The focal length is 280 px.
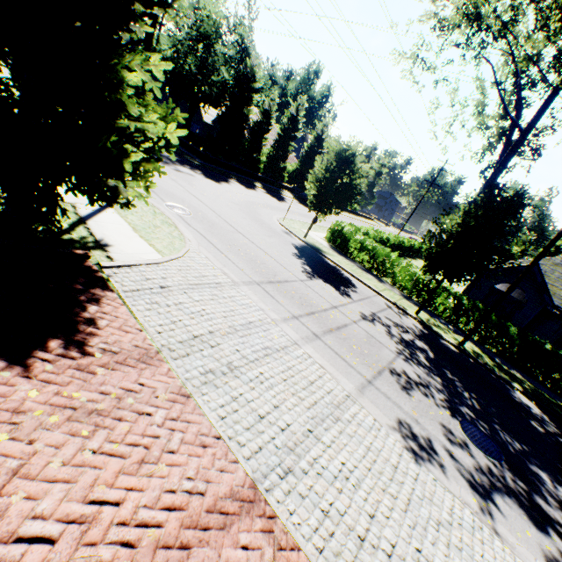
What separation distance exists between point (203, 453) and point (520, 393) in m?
13.7

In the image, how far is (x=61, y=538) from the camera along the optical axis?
2.46m

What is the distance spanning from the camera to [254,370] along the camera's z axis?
18.8 ft

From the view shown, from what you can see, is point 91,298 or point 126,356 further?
point 91,298

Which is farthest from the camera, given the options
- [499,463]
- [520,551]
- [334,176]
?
[334,176]

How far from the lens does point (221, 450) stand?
160 inches

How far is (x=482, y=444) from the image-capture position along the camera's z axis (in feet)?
23.5

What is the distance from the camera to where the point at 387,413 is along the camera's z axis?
6.53 m

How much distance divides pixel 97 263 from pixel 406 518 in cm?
770

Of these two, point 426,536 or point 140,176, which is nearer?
point 426,536

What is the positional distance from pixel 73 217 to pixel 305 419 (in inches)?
308

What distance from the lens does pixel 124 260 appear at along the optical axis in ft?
22.9

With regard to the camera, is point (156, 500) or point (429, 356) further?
point (429, 356)

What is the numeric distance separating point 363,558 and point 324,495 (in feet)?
2.60

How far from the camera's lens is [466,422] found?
7742 millimetres

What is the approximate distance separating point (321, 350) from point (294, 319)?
1.31 meters

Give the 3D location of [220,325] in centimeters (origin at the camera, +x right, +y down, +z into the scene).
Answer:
(-139, 103, 650)

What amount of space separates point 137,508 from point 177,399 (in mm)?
1591

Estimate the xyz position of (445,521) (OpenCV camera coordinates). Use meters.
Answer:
(2.75, 4.01, 4.69)

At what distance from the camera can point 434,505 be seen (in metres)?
4.86

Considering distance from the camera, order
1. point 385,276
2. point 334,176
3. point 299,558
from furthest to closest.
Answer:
point 385,276, point 334,176, point 299,558

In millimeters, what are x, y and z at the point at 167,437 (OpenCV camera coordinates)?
(-1532, 2111, 3785)

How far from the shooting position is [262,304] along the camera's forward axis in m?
8.33
